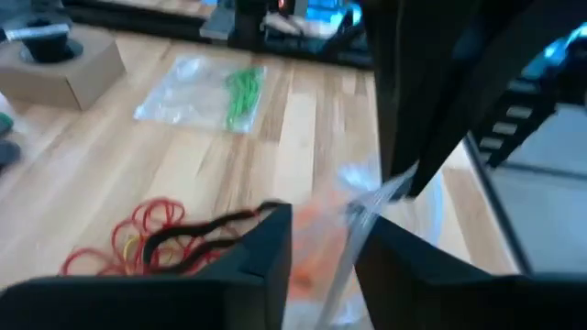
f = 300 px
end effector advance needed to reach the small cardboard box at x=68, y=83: 26.8 cm
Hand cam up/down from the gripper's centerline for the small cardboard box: up
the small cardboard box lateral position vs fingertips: 28.3 cm left
